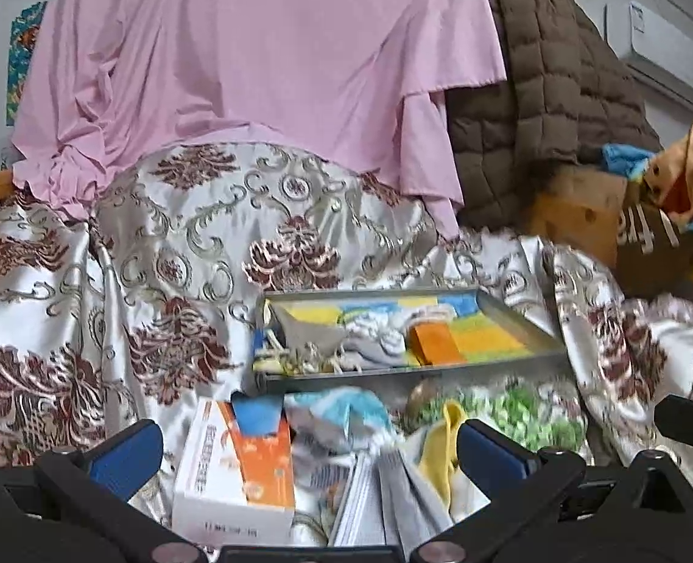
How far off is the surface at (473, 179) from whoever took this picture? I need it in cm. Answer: around 96.4 cm
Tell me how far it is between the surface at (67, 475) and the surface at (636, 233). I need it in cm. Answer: around 76.0 cm
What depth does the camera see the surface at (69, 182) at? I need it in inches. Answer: around 31.7 in
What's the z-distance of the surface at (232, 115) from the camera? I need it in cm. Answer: around 106.9 cm
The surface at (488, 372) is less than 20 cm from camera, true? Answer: no
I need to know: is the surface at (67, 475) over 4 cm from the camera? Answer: yes
